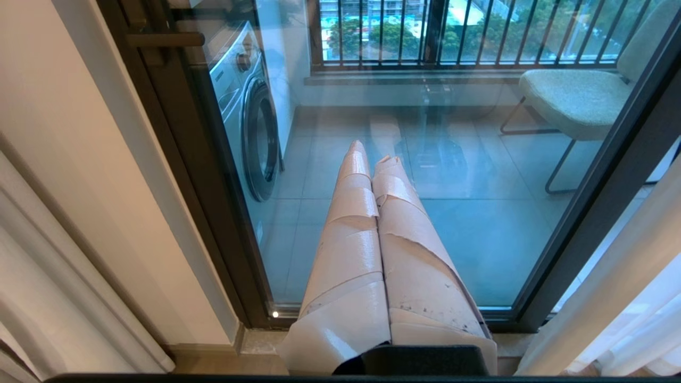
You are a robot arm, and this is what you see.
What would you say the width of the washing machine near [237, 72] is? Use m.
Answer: 0.111 metres
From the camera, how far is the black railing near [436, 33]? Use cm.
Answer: 59.9 centimetres
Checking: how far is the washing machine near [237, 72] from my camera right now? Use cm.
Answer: 65.8 centimetres
